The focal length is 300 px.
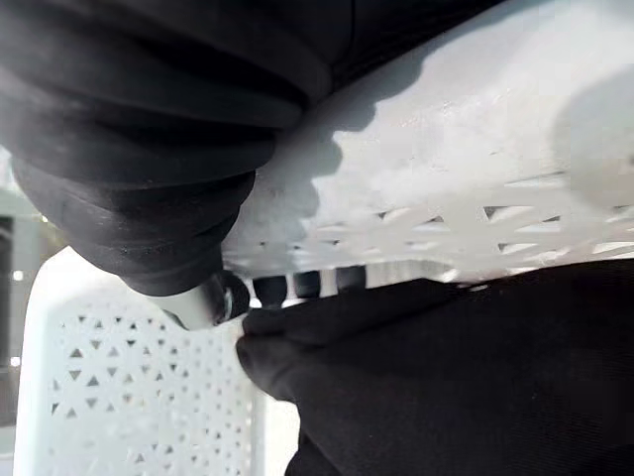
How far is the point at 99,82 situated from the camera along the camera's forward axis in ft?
0.111

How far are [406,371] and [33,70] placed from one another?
0.463 ft

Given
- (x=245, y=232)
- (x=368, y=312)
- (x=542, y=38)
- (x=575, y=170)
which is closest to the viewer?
(x=542, y=38)

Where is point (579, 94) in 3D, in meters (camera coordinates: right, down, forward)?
(0.047, -0.027, 0.050)

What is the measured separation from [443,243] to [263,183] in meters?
0.065

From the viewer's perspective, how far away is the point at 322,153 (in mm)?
66

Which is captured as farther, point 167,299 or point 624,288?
point 624,288

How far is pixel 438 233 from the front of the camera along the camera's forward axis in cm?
9.2

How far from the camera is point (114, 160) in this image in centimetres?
4.0

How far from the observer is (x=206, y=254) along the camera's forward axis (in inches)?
2.88

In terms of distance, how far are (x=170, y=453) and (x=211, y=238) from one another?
19.2 cm

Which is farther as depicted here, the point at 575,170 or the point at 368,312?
the point at 368,312

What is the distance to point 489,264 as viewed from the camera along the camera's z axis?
0.395 ft

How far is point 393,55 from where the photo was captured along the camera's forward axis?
0.175 ft

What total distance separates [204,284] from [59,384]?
12.6cm

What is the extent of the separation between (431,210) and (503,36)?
4.0 cm

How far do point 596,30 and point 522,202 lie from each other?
4.2 centimetres

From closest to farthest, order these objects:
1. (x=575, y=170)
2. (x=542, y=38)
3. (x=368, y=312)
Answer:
(x=542, y=38), (x=575, y=170), (x=368, y=312)

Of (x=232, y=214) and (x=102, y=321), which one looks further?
(x=102, y=321)

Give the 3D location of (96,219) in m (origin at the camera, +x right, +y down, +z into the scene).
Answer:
(-0.038, -0.006, 0.053)

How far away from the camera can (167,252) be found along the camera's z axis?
64mm

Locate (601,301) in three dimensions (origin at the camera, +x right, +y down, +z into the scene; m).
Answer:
(0.123, 0.021, 0.122)

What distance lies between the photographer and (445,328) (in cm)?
13.2
